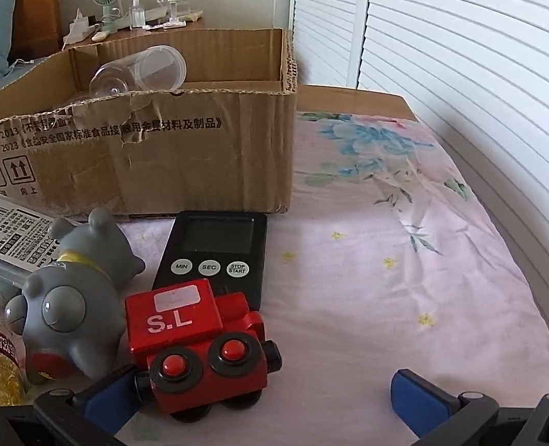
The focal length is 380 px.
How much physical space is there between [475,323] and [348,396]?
0.077 meters

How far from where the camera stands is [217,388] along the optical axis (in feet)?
0.375

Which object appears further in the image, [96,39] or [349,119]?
[96,39]

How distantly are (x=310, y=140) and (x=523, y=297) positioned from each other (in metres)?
0.203

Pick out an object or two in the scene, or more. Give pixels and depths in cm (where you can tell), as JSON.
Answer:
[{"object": "clear cup", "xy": [144, 70]}, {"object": "grey toy animal", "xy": [76, 300], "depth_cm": 12.4}, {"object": "red toy train", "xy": [200, 341]}, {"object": "open cardboard box", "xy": [116, 161], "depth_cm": 19.8}, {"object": "black timer", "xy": [216, 253], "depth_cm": 19.3}]

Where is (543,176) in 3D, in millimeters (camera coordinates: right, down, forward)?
(270, -58, 317)

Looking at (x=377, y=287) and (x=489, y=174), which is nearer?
(x=377, y=287)

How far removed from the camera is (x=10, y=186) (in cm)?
20.4

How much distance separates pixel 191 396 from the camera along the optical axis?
0.112m

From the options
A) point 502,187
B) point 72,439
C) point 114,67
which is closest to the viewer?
point 72,439

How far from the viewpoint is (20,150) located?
189 mm

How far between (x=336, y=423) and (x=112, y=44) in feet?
1.396

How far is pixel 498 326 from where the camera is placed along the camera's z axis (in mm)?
163

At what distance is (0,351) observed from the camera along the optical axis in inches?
4.56

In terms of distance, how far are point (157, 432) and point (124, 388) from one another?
0.103ft

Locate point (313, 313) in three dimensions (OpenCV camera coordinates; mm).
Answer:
(18, 42, 174)

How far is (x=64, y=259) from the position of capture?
149 mm

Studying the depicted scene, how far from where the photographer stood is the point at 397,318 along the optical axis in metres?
0.171
